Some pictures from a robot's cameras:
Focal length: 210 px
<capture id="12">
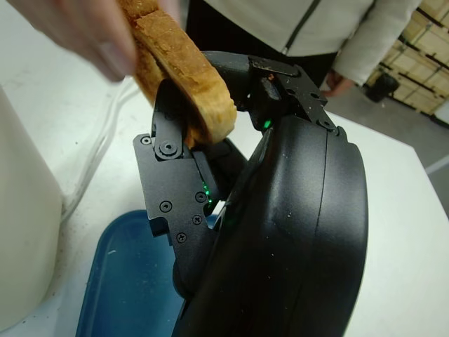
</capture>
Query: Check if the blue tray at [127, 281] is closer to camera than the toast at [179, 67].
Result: no
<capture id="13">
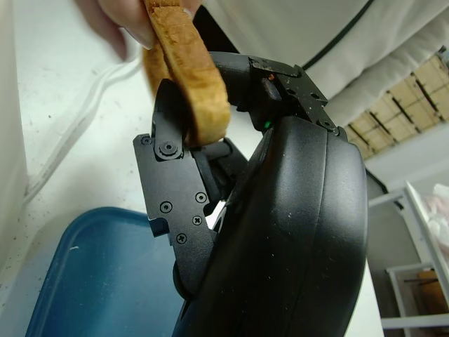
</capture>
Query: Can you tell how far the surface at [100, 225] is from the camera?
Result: 19.1 centimetres
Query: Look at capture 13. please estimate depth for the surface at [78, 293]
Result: 15.9 centimetres
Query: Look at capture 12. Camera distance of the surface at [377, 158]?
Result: 44.3 centimetres
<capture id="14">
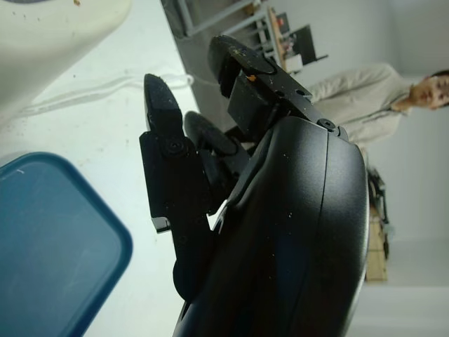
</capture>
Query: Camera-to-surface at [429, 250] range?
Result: 271.9 centimetres
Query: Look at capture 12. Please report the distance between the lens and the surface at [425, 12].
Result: 217.0 centimetres
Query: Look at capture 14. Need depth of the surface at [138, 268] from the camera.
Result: 29.1 centimetres
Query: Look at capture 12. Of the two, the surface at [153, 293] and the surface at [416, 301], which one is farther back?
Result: the surface at [416, 301]
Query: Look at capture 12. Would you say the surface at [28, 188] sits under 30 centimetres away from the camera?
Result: yes
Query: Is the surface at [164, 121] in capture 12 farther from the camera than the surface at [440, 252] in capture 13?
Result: no
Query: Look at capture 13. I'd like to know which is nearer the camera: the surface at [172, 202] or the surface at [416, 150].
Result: the surface at [172, 202]
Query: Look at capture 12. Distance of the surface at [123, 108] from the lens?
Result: 29.5 centimetres
